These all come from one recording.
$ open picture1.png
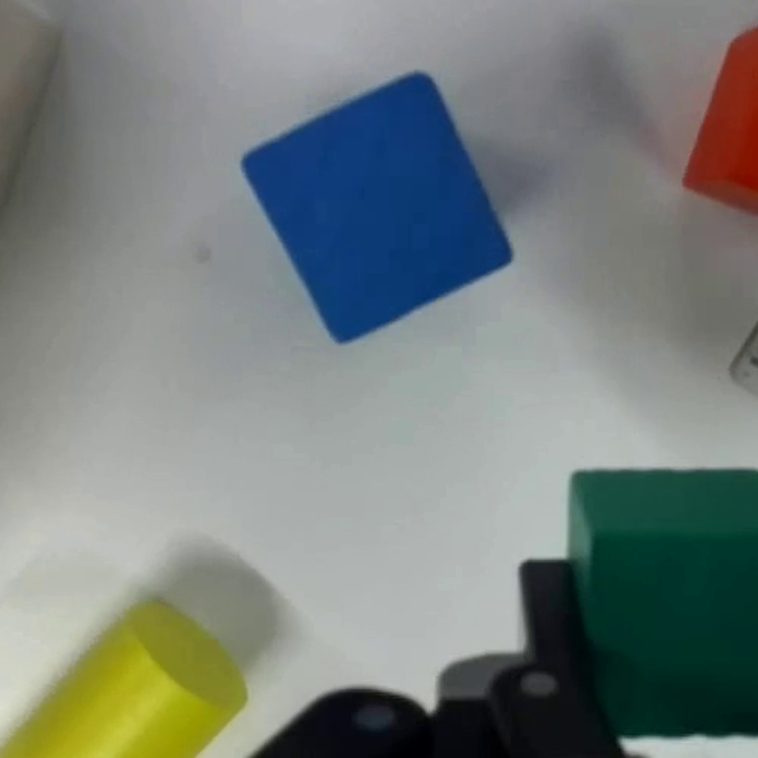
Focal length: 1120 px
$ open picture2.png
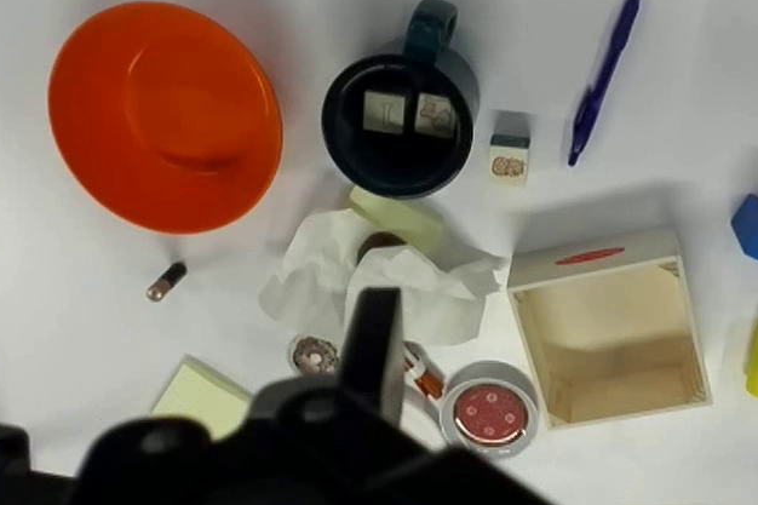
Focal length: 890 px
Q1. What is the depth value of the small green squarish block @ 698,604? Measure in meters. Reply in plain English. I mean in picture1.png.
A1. The photo places the small green squarish block @ 698,604 at a depth of 0.142m.

